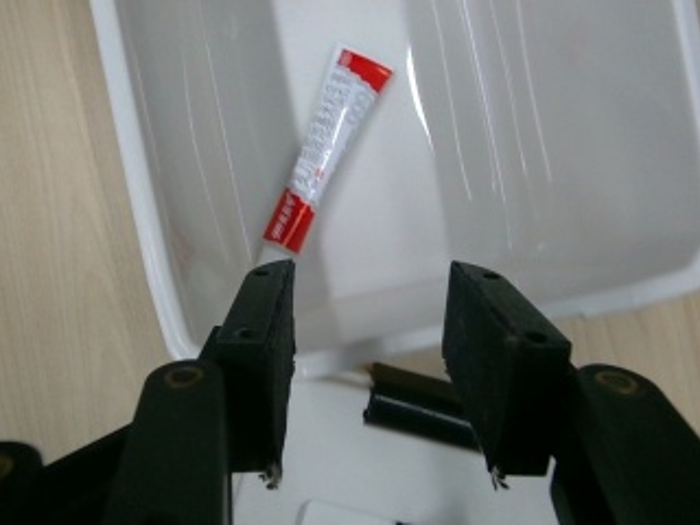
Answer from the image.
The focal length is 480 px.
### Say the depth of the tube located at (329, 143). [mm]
265 millimeters

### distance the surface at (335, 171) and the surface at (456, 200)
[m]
0.07 meters

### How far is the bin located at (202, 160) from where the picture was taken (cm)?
26 centimeters

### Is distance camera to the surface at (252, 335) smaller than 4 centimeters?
no

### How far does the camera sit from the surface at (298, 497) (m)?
0.27 meters

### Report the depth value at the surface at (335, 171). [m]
0.27 meters

